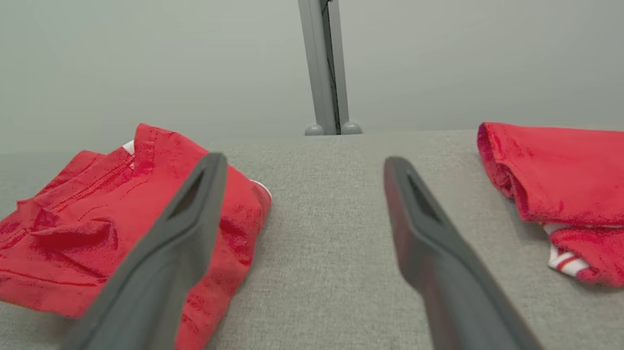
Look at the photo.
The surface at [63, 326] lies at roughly 26.1 centimeters from the camera.
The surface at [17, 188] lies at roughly 44.6 centimeters from the camera.
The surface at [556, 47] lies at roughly 62.7 centimeters from the camera.
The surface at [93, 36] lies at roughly 76.0 centimeters from the camera.
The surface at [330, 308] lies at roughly 24.7 centimeters from the camera.
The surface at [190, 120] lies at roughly 82.5 centimeters from the camera.
